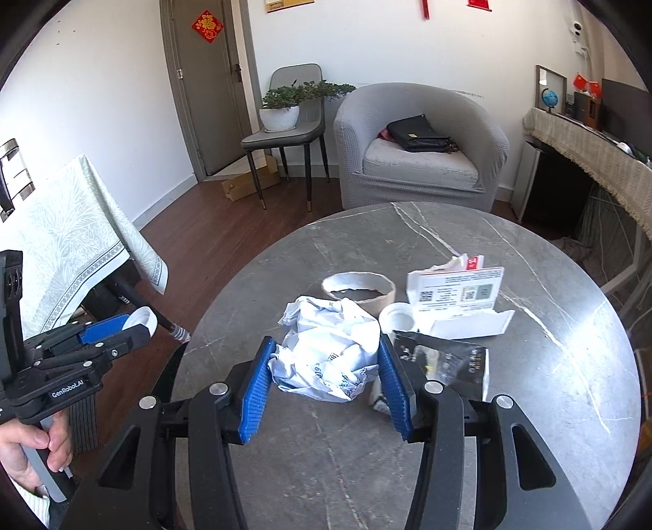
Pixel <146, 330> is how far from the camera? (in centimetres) Approx. 16.5cm
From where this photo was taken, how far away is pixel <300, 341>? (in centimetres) Approx. 9.8cm
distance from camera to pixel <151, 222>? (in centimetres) Approx. 158.5cm
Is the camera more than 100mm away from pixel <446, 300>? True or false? True
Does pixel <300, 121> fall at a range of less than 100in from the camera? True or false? True
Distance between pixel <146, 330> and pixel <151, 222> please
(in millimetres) Approx. 1920mm
